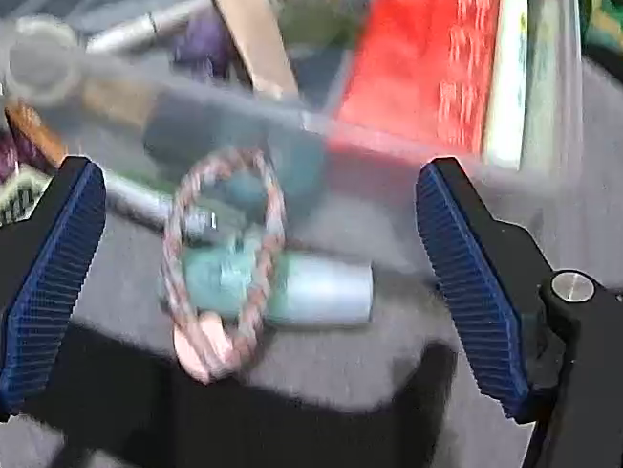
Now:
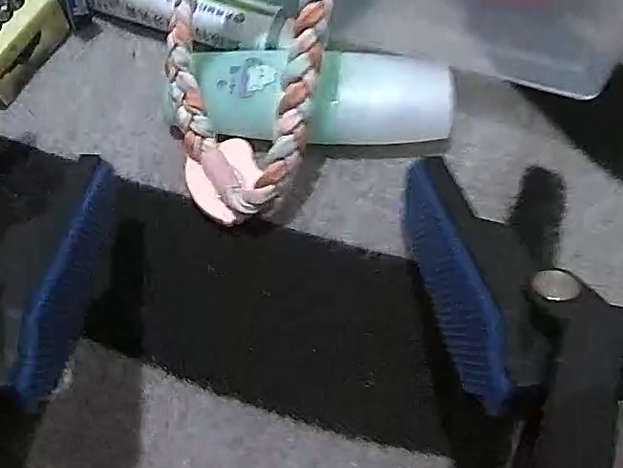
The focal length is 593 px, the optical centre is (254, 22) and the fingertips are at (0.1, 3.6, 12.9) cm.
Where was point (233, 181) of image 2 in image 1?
[209, 350]
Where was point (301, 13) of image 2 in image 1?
[262, 235]
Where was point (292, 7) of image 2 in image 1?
[257, 215]
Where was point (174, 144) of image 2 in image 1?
[164, 317]
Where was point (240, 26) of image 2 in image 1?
[215, 231]
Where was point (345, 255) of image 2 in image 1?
[289, 403]
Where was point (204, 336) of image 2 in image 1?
[189, 455]
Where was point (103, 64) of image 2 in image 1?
[108, 249]
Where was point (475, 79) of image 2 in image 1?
[393, 274]
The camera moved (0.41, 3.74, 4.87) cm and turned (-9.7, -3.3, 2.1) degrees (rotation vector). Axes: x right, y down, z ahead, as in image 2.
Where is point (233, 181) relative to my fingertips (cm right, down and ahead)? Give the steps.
Same point in image 1: (209, 350)
Lens distortion: too large to triangulate
Estimated depth ≈ 12.7 cm
Right of the camera = (x − centre x) × depth ÷ focal length = (233 − 254) × 12.7 ÷ 593 = -0.4 cm
Down from the camera = (y − centre y) × depth ÷ focal length = (181 − 22) × 12.7 ÷ 593 = 3.4 cm
From the fingertips = (right, down, depth) − fingertips = (-0.4, 3.4, 12.7) − (0.1, 3.6, 12.9) = (-0.5, -0.2, -0.2) cm
Between the fingers? yes
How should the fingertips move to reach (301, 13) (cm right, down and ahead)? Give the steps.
Same point in image 1: (262, 235)
Lens distortion: too large to triangulate
Estimated depth ≈ 12.2 cm
Right of the camera = (x − centre x) × depth ÷ focal length = (301 − 254) × 12.2 ÷ 593 = 1.0 cm
Down from the camera = (y − centre y) × depth ÷ focal length = (13 − 22) × 12.2 ÷ 593 = -0.2 cm
From the fingertips = (right, down, depth) − fingertips = (1.0, -0.2, 12.2) − (0.1, 3.6, 12.9) = (0.9, -3.8, -0.7) cm
Between the fingers? no
